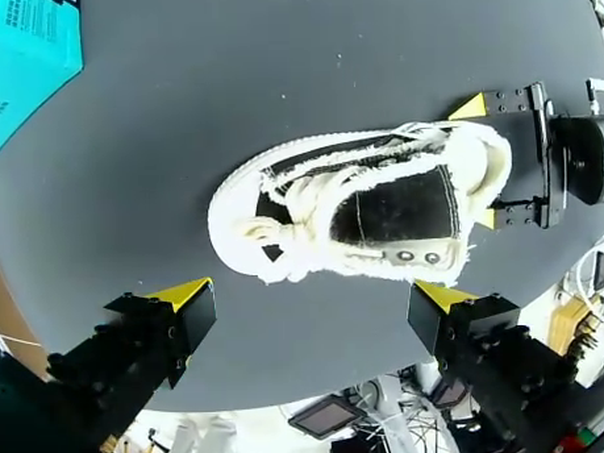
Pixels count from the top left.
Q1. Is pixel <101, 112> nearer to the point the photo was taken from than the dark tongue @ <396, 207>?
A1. No

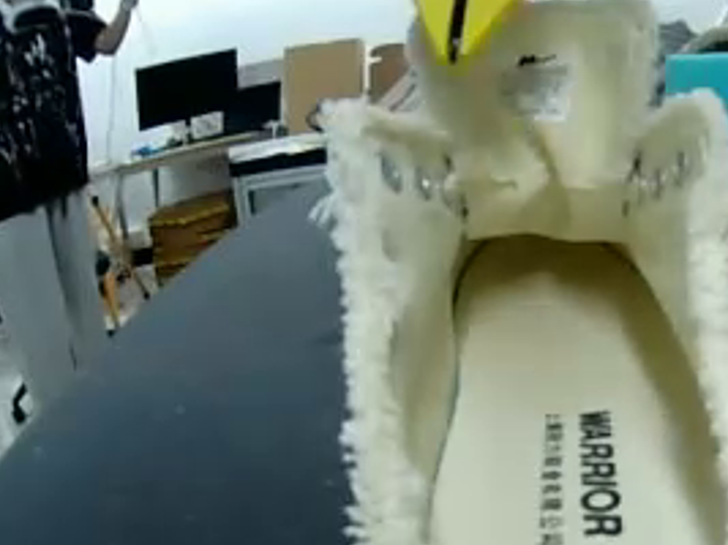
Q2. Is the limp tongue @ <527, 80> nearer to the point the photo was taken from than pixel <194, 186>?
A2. Yes

